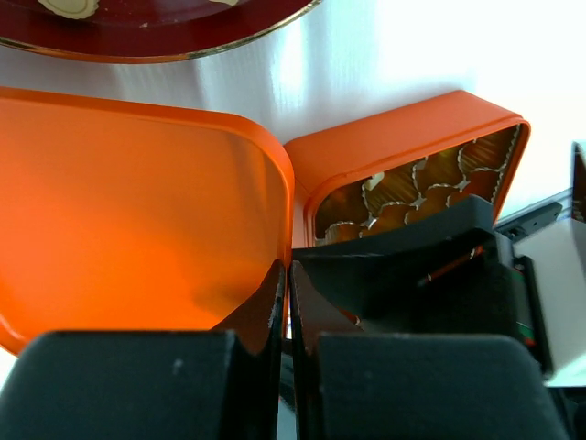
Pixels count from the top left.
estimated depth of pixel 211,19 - 0.169 metres
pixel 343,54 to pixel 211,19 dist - 0.089 metres
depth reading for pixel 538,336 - 0.123 metres
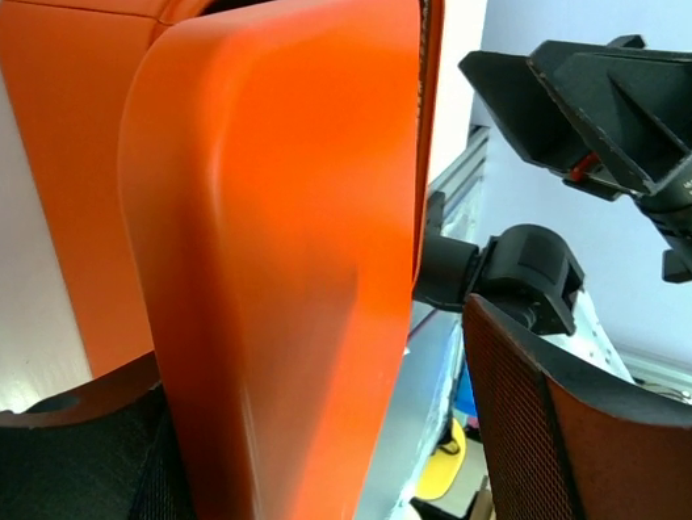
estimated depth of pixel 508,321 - 0.120 metres
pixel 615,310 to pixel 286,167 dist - 0.771 metres
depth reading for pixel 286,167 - 0.087 metres
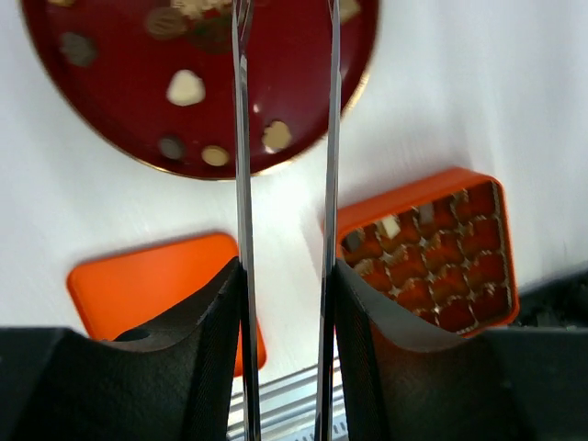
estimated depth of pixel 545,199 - 0.439 metres
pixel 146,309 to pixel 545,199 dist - 0.494 metres
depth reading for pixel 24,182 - 0.350 metres
